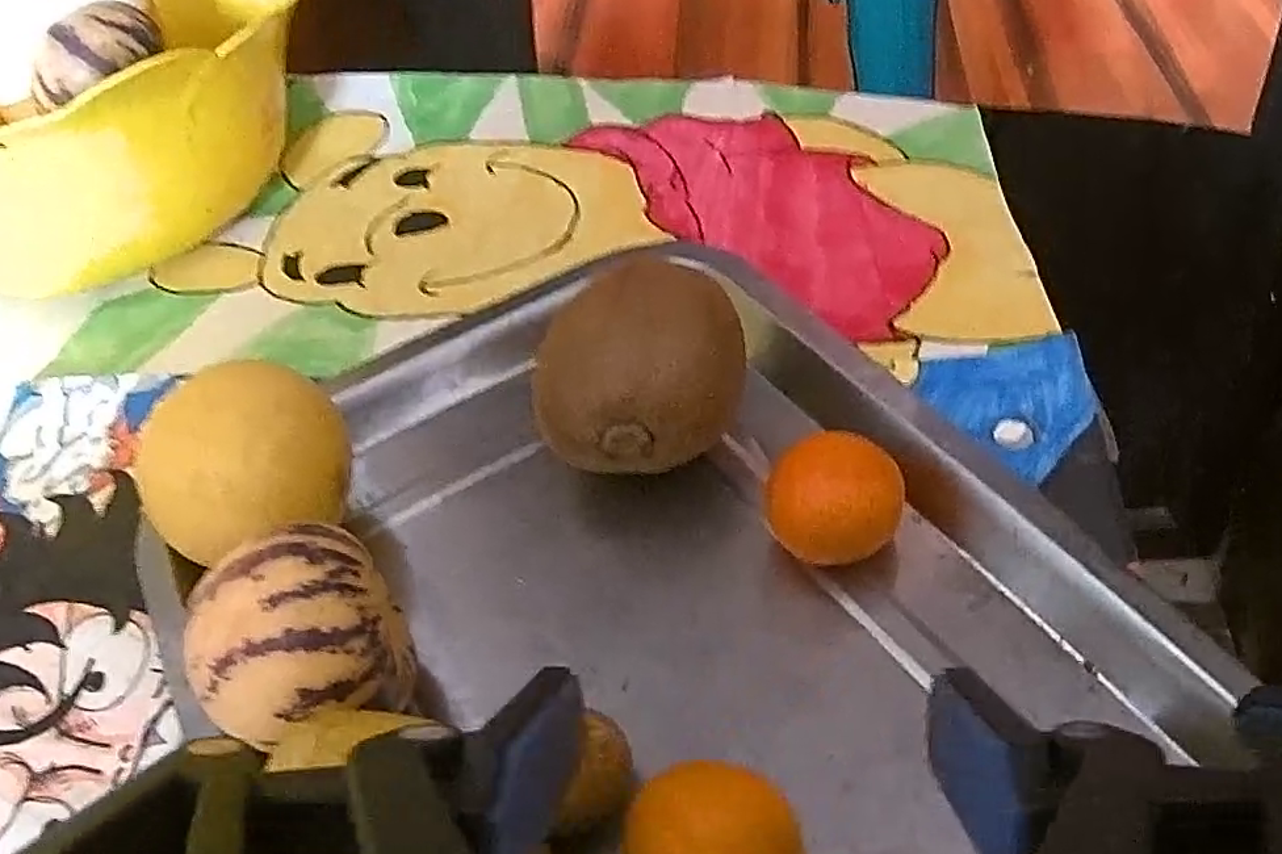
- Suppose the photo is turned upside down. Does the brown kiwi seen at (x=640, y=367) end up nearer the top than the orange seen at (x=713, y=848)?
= no
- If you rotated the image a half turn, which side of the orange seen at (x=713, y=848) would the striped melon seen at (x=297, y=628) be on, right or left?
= right
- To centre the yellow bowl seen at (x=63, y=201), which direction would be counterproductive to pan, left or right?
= right
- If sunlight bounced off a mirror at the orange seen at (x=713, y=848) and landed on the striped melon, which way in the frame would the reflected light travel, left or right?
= left
